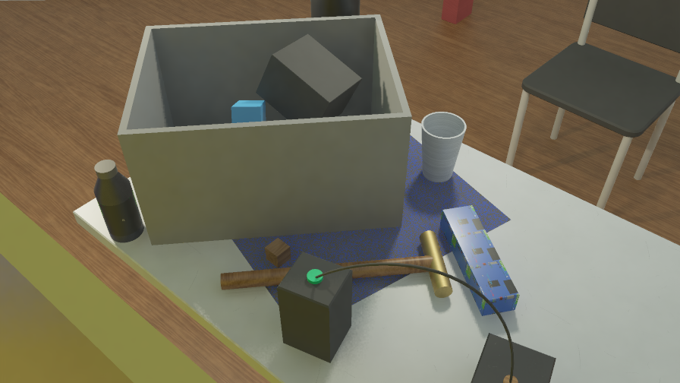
Judging by eye, the bottle at (x=117, y=203) is 0.93 m from the camera.
The camera sees the point at (x=216, y=140) at a depth of 0.85 m.
The depth gap between the cube at (x=278, y=252) and the farther point at (x=237, y=363) is 0.96 m.
